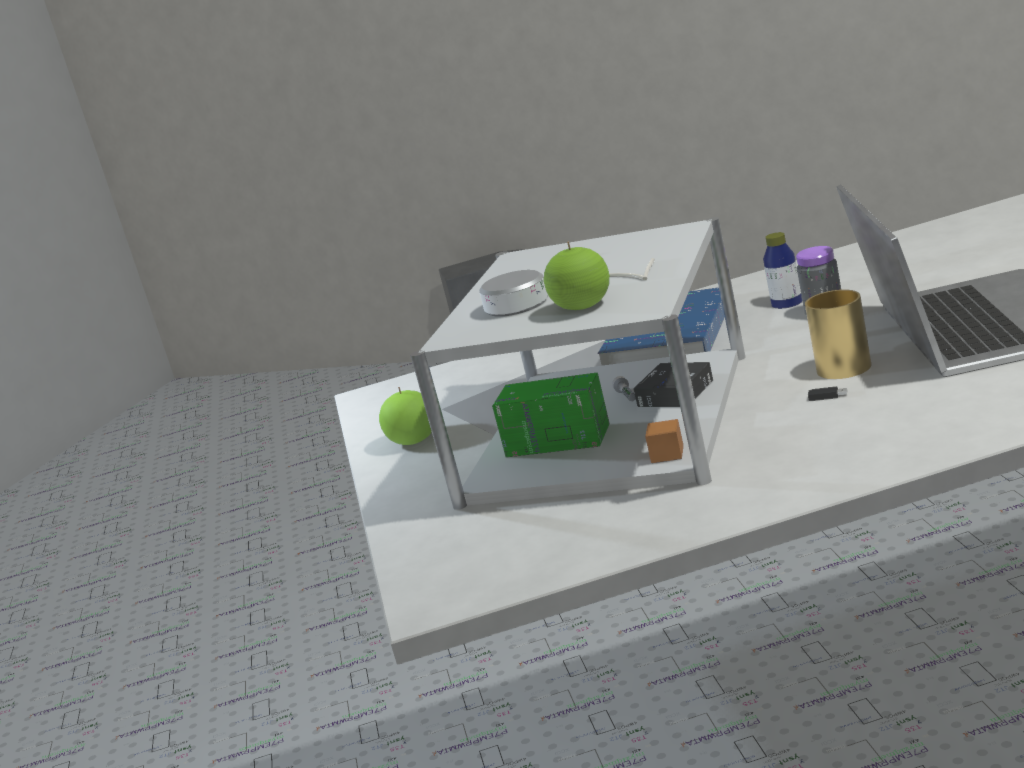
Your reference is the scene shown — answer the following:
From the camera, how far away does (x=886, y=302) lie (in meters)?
2.022

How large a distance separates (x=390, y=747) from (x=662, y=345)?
1316mm

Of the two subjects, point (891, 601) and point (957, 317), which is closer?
point (957, 317)

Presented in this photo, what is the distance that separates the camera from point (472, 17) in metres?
4.702

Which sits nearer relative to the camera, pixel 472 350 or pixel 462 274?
pixel 472 350

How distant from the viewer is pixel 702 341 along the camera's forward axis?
2.050m

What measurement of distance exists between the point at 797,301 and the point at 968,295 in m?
0.274

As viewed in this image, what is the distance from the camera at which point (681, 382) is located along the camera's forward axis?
1623 mm

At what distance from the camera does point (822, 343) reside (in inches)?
73.33

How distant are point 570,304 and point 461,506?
299 millimetres

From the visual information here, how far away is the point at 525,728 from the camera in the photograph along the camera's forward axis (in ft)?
9.546

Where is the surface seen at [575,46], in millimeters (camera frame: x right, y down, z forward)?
(211, -1119, 4590)

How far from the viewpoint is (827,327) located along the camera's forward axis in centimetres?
184.7

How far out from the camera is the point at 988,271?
2121 mm

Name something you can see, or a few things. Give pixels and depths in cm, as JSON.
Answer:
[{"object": "jar", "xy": [817, 272], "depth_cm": 206.7}, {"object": "mug", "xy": [838, 334], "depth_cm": 184.7}]

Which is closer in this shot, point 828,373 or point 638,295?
point 638,295

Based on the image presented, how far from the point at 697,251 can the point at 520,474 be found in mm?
376

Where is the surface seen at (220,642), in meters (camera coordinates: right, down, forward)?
(-0.758, 0.672, 3.599)
